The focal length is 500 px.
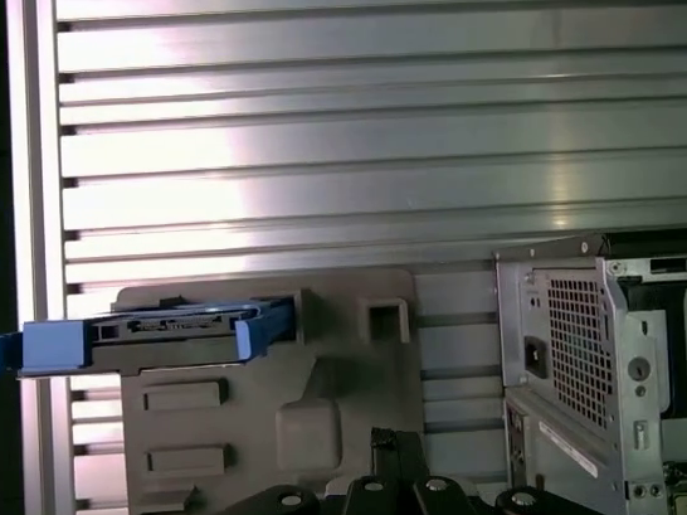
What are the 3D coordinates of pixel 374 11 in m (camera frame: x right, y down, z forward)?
(0.024, -0.188, 0.378)

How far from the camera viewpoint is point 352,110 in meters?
0.377

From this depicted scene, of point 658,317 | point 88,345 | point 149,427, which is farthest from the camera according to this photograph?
point 149,427

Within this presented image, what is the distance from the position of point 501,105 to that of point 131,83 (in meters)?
0.282

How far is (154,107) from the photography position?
0.381 meters

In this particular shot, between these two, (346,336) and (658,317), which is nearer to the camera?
(658,317)

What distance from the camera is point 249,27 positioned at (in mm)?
380

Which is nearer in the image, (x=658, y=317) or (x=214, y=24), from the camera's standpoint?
(x=658, y=317)

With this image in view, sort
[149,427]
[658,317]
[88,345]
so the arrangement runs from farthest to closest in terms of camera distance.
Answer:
[149,427], [88,345], [658,317]

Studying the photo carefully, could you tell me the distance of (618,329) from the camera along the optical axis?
0.197 m

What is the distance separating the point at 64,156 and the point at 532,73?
36.2 cm

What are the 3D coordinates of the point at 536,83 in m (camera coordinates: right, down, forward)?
(0.149, -0.134, 0.374)

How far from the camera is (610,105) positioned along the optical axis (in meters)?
0.372

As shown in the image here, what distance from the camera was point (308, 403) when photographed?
0.233m

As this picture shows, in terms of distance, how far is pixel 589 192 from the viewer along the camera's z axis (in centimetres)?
37.1

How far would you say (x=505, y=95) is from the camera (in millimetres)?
374

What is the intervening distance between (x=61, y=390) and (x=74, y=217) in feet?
0.425

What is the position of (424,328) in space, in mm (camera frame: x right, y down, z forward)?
(61, 53, 371)

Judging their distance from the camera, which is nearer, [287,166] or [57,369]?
[57,369]

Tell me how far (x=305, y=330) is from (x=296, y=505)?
231mm

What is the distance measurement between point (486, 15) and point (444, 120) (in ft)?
0.289

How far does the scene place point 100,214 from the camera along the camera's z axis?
0.380 meters

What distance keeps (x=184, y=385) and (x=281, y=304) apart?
0.104 metres
